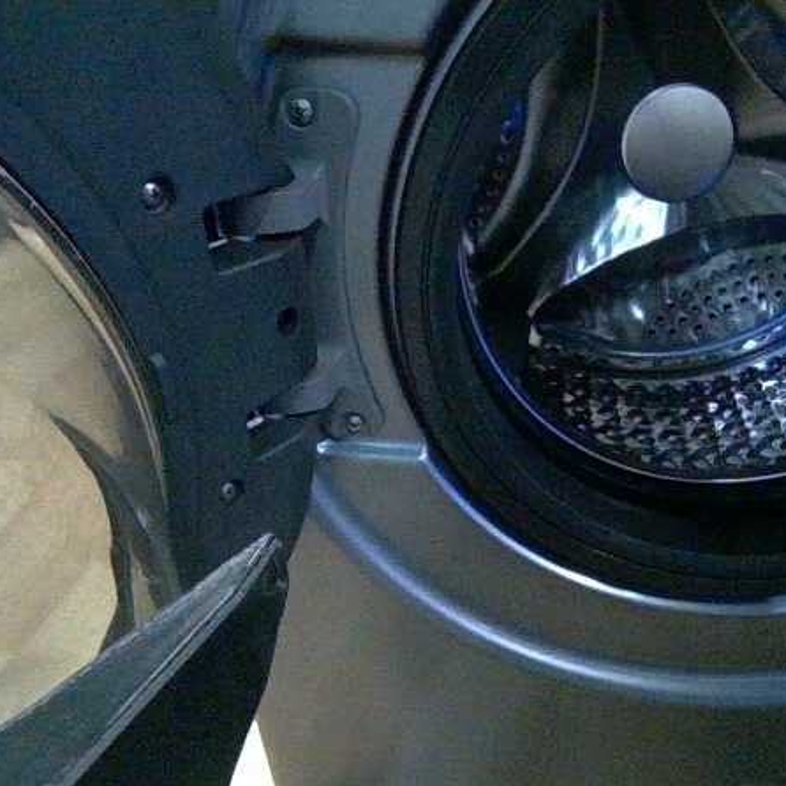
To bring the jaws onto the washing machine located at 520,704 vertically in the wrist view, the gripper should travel 315 mm down.
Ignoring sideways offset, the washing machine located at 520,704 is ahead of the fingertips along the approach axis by 229 mm.
